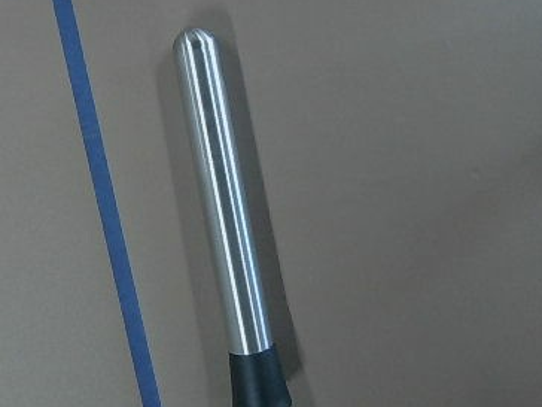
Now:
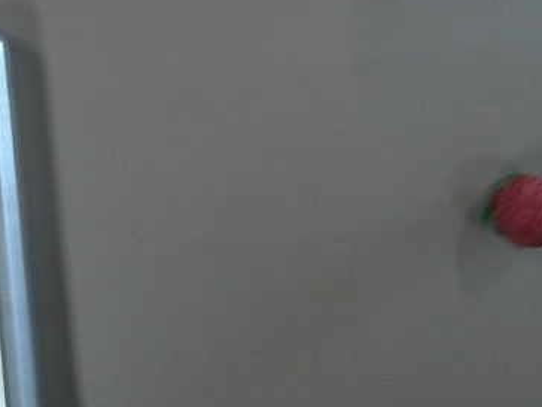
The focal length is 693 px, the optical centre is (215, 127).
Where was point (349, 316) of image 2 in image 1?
[485, 230]
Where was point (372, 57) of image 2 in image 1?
[484, 27]
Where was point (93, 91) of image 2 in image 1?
[276, 72]
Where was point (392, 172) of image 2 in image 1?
[507, 114]
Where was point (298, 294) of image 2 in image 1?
[444, 216]
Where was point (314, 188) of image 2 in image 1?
[449, 132]
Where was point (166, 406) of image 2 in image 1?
[351, 313]
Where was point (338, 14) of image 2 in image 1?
out of view
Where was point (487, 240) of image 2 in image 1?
out of view
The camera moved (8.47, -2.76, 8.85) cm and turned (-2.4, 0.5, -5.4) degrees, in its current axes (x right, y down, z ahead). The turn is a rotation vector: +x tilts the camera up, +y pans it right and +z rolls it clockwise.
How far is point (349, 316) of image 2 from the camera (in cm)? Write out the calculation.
Match in image 1: (485, 230)
Lens distortion: small
Without the rotation = (485, 230) rotated by (2.4, -0.5, 5.4) degrees = (467, 225)
Disparity in x = 467 - 349 = 118 px
Pixels from centre = 467 - 215 = 252 px
Depth = (focal length * move right - pixels from centre * move ahead) / disparity = (693 * 8.47 - 252 * 8.85) / 118 = (5869.71 - 2230.2) / 118 = 3639.51 / 118 = 30.8 cm
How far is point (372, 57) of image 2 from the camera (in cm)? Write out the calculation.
Match in image 1: (484, 27)
Lens distortion: small
Without the rotation = (484, 27) rotated by (2.4, -0.5, 5.4) degrees = (488, 23)
Disparity in x = 488 - 372 = 116 px
Pixels from centre = 488 - 215 = 273 px
Depth = (focal length * move right - pixels from centre * move ahead) / disparity = (693 * 8.47 - 273 * 8.85) / 116 = (5869.71 - 2416.05) / 116 = 3453.66 / 116 = 29.8 cm
